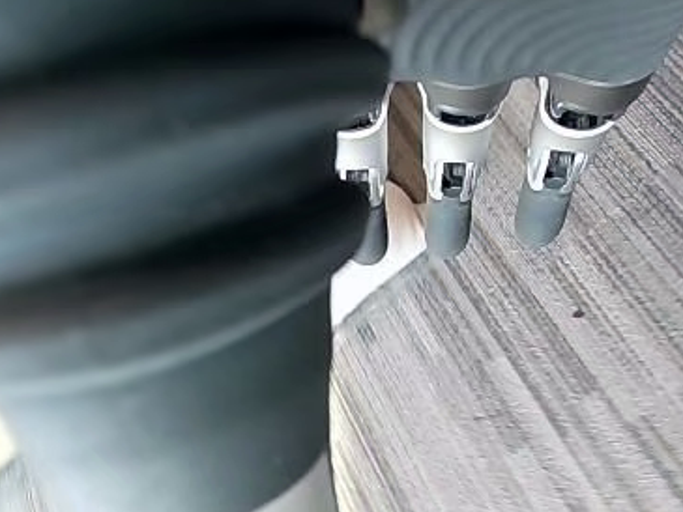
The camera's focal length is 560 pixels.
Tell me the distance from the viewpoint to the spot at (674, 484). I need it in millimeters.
Approximately 476 millimeters

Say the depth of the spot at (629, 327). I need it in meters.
Approximately 0.522 meters

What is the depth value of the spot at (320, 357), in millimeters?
Approximately 76 millimeters

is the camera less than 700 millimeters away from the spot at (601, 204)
Yep

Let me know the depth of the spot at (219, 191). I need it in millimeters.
Approximately 58 millimeters

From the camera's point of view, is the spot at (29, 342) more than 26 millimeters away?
Yep

